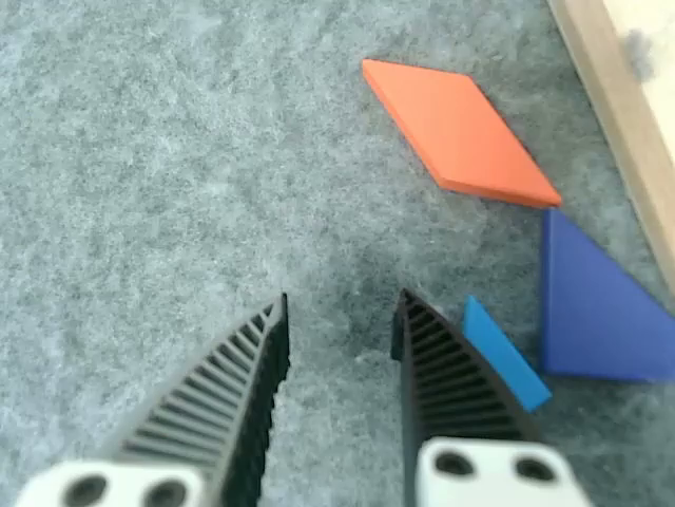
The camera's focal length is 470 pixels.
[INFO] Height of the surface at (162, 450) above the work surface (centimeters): 7.2
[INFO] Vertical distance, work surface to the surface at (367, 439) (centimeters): 0.0
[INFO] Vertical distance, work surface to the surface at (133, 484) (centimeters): 8.2
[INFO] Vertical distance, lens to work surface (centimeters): 15.0
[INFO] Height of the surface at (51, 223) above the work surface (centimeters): 0.0
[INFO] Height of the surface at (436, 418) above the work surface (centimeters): 5.7
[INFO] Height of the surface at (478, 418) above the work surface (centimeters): 5.7
